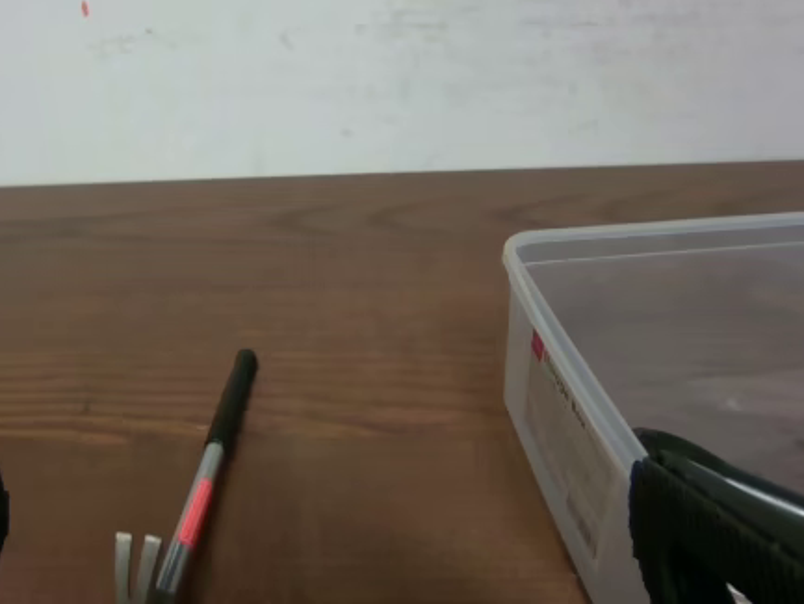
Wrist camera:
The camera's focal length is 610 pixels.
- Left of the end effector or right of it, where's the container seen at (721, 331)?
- Right
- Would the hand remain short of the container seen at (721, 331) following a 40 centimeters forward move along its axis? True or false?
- False
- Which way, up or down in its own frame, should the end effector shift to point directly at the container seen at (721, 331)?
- Down
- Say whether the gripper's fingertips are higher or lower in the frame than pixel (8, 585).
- Higher
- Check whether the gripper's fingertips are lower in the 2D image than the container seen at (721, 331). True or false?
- True
